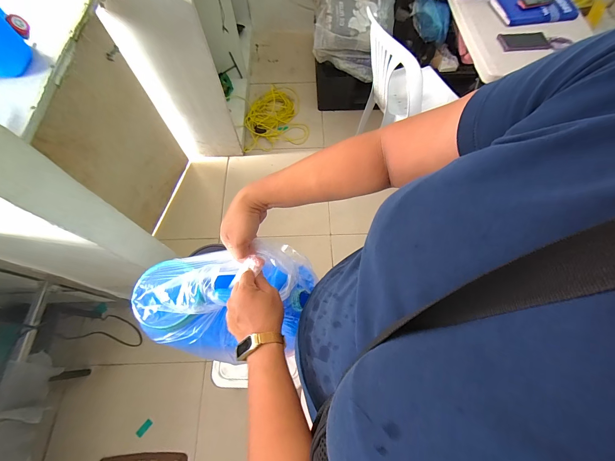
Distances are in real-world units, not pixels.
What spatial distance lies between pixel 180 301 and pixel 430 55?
6.137 ft

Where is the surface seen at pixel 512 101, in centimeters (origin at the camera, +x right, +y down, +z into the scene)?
(15.4, -9.7, 20.4)

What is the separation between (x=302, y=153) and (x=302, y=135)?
15.2cm

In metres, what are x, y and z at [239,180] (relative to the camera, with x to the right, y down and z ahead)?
(-0.402, -0.297, 1.603)

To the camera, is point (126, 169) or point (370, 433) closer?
point (370, 433)

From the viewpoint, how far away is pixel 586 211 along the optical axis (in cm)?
13.5

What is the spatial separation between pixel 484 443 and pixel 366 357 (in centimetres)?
7.7

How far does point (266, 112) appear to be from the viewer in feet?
5.93

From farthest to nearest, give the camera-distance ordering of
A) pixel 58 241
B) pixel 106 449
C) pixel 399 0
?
pixel 399 0, pixel 106 449, pixel 58 241

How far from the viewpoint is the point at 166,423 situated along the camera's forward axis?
1121mm

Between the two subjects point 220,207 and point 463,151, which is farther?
point 220,207

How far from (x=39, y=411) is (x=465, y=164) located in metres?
1.26

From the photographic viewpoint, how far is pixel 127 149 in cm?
122.3

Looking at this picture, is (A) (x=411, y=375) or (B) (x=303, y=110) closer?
(A) (x=411, y=375)

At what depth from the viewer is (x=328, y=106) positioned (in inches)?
78.64

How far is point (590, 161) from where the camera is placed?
0.464ft

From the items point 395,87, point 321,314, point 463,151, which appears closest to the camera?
point 463,151

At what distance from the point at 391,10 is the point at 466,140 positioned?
1.73 metres

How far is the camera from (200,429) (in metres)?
1.06

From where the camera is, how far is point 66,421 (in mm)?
1126

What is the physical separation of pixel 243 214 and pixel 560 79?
0.35 meters

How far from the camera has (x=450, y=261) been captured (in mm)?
180

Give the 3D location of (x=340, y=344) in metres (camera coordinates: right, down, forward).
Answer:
(0.034, 0.118, 0.280)
